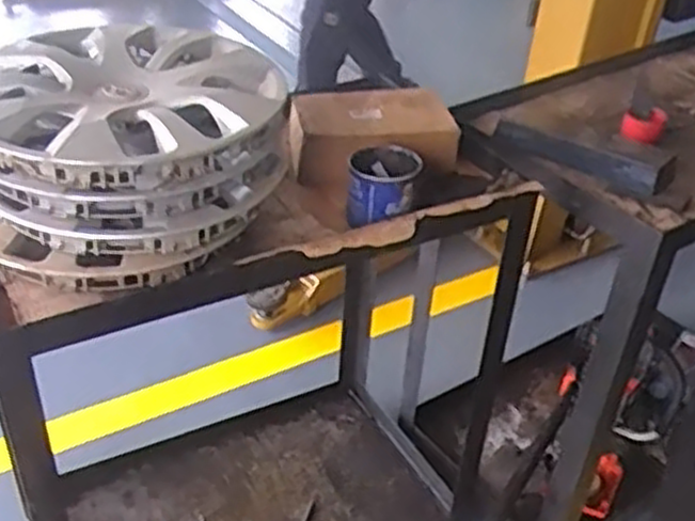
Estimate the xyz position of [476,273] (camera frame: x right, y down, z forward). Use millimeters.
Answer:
(365, 40, 2422)

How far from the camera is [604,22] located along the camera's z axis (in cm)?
225.4

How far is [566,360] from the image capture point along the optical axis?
6.747ft

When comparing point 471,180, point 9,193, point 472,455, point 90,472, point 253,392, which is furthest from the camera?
point 253,392

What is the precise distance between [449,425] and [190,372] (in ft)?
2.257

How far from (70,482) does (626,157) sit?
1.282 metres

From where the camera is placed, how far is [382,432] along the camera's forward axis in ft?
6.317

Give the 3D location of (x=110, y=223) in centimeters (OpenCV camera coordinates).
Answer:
(-29.3, -4.6, 101.1)

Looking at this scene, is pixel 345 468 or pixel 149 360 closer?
pixel 345 468

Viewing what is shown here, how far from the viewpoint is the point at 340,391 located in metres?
2.036

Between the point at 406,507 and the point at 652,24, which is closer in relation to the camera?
the point at 406,507

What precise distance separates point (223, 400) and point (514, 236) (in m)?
0.993

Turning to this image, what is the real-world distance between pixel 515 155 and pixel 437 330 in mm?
917

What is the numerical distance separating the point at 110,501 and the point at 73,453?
26.6cm

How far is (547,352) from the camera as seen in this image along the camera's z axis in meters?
2.064

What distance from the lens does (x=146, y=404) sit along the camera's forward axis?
2087 millimetres

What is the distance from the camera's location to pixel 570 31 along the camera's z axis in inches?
88.77

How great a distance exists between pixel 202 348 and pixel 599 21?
133.2 centimetres

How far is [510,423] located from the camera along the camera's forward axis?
201.4 cm

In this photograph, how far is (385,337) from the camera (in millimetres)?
2051

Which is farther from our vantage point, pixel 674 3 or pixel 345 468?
pixel 674 3

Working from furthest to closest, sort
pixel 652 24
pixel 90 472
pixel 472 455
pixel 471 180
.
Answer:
pixel 652 24
pixel 90 472
pixel 472 455
pixel 471 180

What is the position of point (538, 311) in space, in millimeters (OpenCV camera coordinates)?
(593, 160, 2667)
